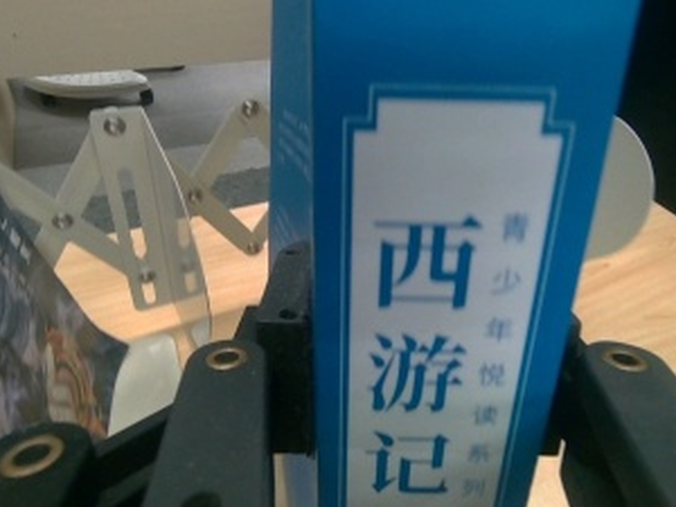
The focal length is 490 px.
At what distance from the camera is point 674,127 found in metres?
1.06

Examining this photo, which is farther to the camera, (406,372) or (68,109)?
(68,109)

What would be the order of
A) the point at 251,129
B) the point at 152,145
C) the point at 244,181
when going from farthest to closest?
the point at 244,181 > the point at 251,129 > the point at 152,145

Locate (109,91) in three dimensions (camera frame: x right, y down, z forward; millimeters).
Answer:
(-800, -568, 1710)

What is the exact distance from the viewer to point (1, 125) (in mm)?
1446

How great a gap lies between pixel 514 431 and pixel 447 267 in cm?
2.9

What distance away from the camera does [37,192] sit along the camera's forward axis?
0.767ft

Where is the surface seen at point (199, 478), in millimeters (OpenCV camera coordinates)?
(-15, 24, 51)

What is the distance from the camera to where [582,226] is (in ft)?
0.20

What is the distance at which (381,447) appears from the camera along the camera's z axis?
0.07 meters

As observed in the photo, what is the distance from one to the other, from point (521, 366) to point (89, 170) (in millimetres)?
236

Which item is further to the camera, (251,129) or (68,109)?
(68,109)

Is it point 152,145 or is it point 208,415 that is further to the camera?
point 152,145

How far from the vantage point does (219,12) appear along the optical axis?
1.30m

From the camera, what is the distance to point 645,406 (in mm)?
63

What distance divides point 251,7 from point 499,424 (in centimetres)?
146.0

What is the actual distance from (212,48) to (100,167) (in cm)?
126.1

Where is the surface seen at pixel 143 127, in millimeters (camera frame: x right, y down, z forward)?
(-93, -60, 233)

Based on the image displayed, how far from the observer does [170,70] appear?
2051 mm

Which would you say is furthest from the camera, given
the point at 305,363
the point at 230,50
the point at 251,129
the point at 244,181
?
the point at 244,181

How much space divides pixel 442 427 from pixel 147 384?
26.2cm

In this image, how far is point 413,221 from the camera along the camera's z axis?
0.06 m

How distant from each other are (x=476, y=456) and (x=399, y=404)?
0.01 metres
